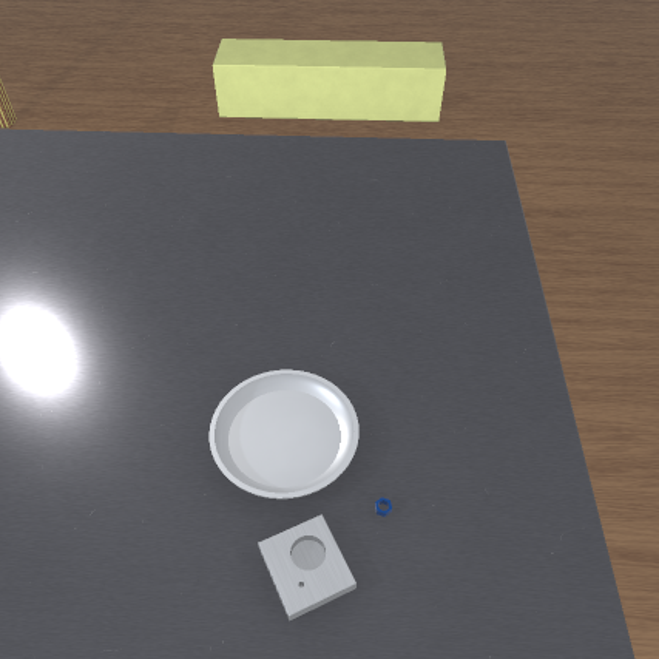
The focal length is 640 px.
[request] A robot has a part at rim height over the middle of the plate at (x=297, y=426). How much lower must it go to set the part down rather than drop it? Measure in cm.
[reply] around 1.2 cm
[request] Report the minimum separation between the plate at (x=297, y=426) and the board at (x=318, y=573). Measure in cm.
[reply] around 1.9 cm
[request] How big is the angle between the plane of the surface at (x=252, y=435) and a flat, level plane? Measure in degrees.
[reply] around 0 deg
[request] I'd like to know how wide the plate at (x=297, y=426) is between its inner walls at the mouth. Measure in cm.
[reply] around 12.3 cm
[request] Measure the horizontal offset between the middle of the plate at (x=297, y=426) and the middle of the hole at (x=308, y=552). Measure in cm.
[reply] around 11.2 cm
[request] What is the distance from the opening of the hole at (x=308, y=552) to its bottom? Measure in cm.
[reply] around 0.9 cm
